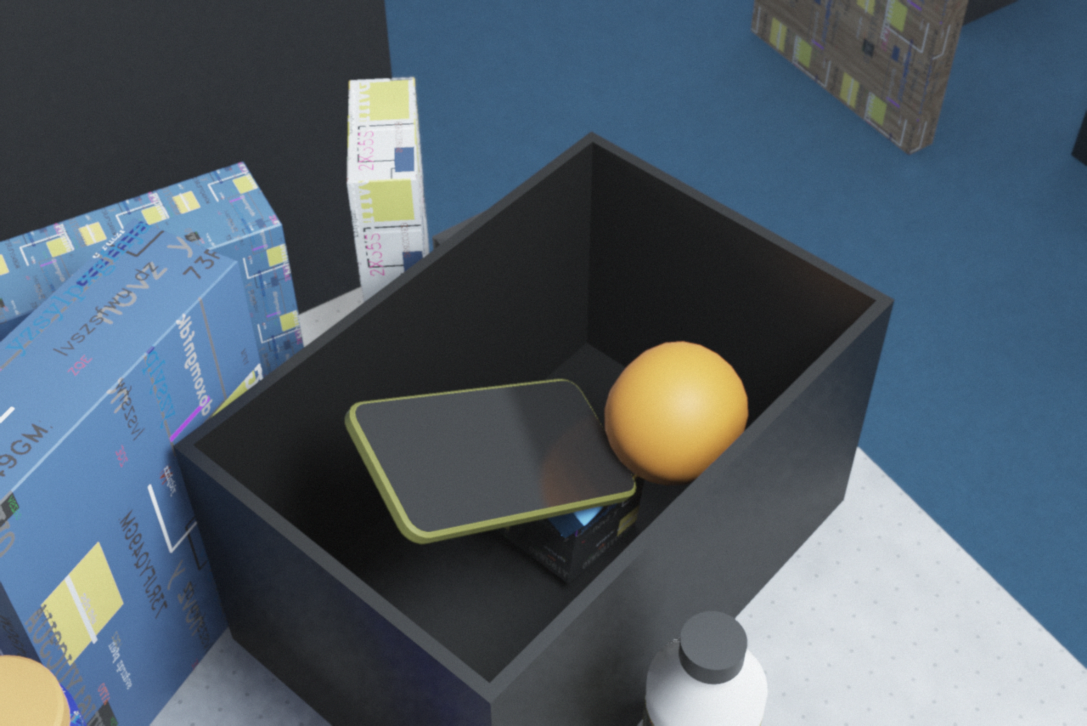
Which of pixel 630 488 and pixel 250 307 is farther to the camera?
pixel 250 307

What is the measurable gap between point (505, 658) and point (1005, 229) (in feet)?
5.91

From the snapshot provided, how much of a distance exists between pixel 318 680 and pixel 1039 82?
2.24 meters

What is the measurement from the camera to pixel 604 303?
90.9cm

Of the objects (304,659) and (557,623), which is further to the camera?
(304,659)

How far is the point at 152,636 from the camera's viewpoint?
0.74m

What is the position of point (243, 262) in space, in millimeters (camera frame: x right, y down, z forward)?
(-161, -54, 790)

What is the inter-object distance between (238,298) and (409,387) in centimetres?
13.7

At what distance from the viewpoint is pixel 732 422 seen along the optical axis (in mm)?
743

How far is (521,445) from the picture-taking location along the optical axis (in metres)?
0.73

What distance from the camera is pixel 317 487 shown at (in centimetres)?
78.4

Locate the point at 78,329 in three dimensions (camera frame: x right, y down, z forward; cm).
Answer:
(-20.7, -1.5, 65.4)

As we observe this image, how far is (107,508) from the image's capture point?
0.66 meters

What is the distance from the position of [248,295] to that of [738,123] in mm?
1861

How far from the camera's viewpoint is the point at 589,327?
3.069 ft

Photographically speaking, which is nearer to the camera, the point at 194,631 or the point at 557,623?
the point at 557,623

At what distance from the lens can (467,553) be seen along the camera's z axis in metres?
0.84

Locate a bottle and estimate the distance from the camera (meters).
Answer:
(706,677), 0.652 meters
